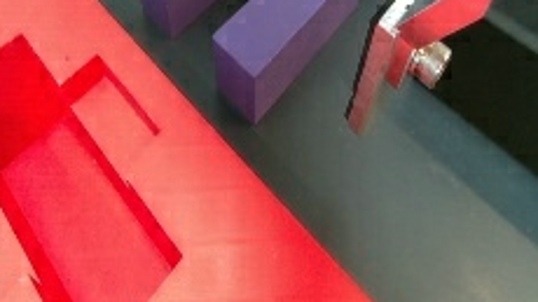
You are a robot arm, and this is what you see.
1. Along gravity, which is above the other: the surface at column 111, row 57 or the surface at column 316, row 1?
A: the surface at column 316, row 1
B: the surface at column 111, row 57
B
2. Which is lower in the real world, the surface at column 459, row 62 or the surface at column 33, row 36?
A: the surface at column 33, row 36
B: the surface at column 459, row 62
B
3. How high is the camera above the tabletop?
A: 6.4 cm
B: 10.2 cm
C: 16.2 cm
C
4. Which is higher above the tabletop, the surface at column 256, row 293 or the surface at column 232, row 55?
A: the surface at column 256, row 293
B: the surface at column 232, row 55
A
